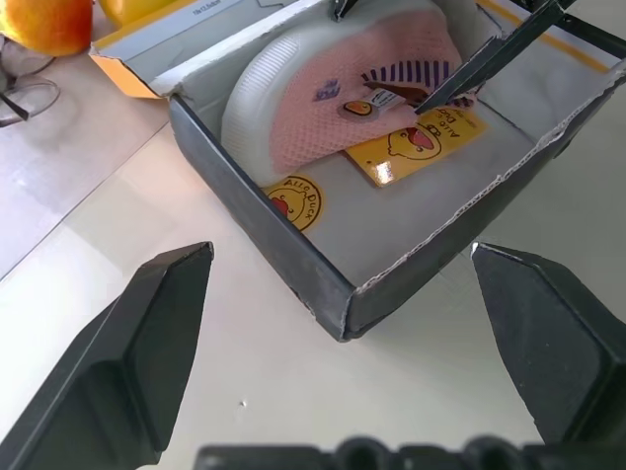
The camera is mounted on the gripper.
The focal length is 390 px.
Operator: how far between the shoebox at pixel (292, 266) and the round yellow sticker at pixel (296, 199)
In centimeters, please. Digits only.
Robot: 7.5
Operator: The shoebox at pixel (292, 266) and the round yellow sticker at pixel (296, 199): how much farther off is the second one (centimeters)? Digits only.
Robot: 6.7
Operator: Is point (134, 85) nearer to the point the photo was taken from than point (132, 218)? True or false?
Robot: True
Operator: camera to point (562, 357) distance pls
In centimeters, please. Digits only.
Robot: 6.9
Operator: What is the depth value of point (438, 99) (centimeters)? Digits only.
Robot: 21.6
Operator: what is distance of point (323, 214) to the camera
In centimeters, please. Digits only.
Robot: 22.2
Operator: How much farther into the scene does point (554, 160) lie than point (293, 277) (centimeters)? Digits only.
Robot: 6.8
